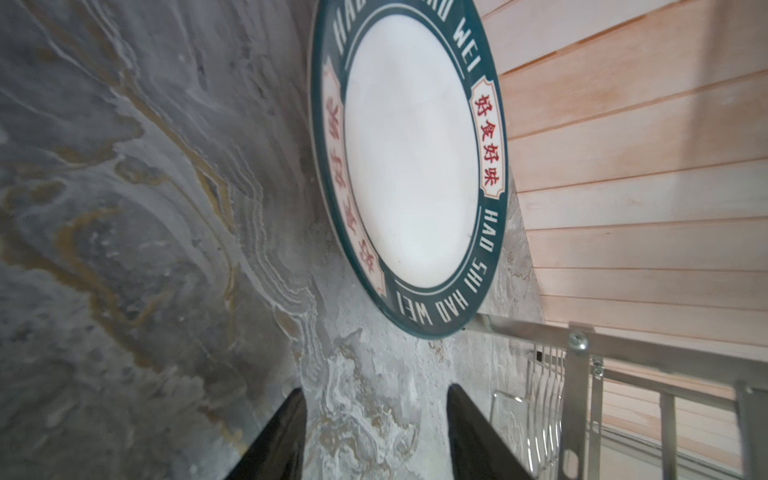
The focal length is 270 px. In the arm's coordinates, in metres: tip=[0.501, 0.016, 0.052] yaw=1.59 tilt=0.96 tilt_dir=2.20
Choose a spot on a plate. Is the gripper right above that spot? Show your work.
Plate: at (409, 132)
Spot straight below the gripper: (319, 370)
Gap right in the image: about 0.063 m
Gap up in the image: about 0.116 m
Image right, in the arm's axes = (cos(yaw), sin(yaw)) = (cos(1.59), sin(1.59)) = (-0.019, 1.000)
Image up, in the arm's axes = (-sin(yaw), cos(yaw)) = (-1.000, -0.019)
Move = gap right * image right + gap up * image up = 0.063 * (-0.019, 1.000) + 0.116 * (-1.000, -0.019) = (-0.117, 0.061) m
Goal = tip + move = (0.501, 0.016) + (-0.117, 0.061) = (0.384, 0.077) m
Distance to move = sqrt((-0.117)^2 + 0.061^2) = 0.132 m
Lined up (within 0.02 m)? 0.132 >= 0.02, so no
